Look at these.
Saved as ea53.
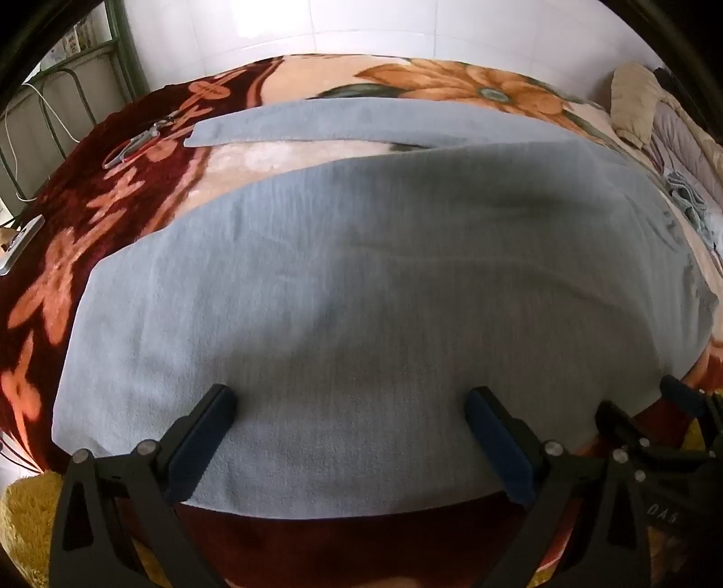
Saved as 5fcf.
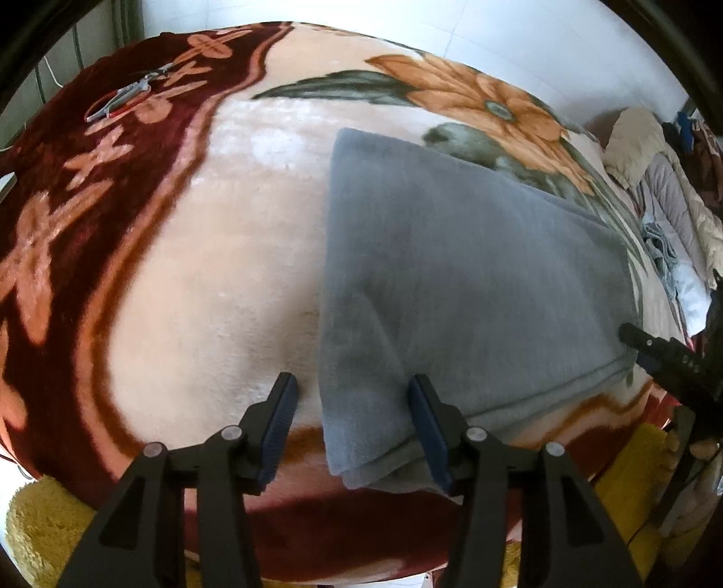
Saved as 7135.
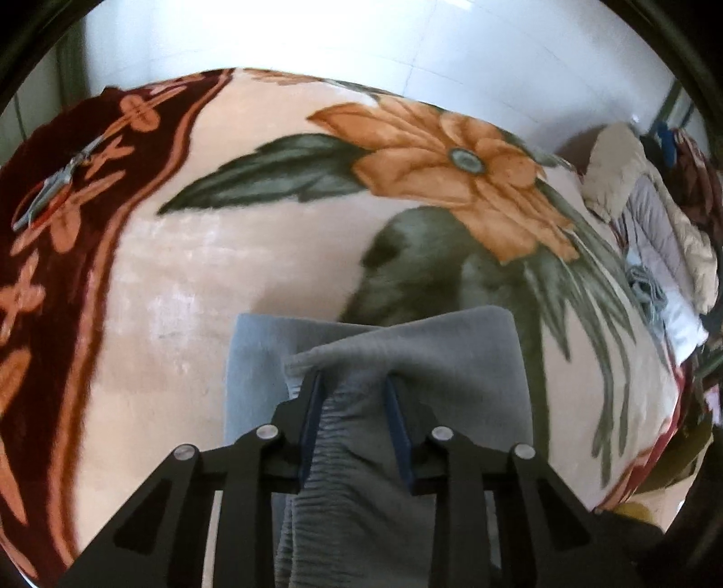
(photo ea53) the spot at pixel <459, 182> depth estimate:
5.1 inches.
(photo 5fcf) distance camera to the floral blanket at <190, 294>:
4.9 inches.
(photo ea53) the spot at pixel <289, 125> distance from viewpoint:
9.2 inches.
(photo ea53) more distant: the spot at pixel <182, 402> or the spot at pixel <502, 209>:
The spot at pixel <502, 209>.
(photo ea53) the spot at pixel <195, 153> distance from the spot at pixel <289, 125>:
4.3 inches.
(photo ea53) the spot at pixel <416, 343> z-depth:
4.3 inches.
